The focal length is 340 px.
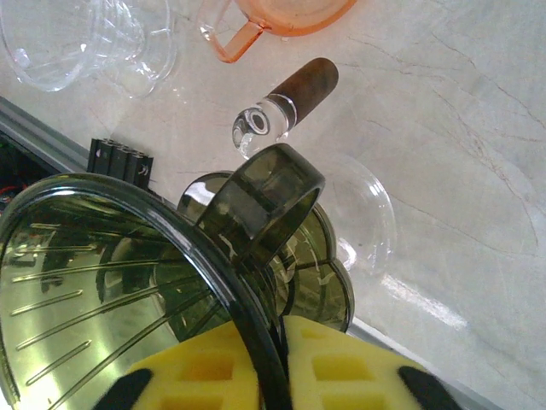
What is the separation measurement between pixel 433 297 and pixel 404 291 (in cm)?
1.8

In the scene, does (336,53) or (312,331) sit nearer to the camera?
(312,331)

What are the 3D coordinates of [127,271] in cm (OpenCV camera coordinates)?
(-5.5, 2.5, 12.9)

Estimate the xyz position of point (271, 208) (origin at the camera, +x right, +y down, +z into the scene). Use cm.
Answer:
(0.1, 0.1, 7.0)

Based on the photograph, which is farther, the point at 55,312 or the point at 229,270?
the point at 55,312

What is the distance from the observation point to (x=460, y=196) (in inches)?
8.20

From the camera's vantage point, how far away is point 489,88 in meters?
0.193

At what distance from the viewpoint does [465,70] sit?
197 millimetres

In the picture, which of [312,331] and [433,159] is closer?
[312,331]

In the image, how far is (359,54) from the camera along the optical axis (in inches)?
8.65

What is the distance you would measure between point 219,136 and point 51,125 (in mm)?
216

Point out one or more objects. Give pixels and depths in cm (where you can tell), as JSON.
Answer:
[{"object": "dark olive dripper", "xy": [102, 289], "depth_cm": 12.5}, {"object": "clear glass carafe", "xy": [363, 213]}, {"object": "wooden-sleeved handle", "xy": [303, 83], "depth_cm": 17.0}]

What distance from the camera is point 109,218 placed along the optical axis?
105mm

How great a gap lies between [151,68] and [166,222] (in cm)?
27.0

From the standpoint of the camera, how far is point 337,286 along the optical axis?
130 millimetres

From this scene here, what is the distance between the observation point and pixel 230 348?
71mm

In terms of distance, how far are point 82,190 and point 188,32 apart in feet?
0.782

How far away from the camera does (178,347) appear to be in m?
0.071
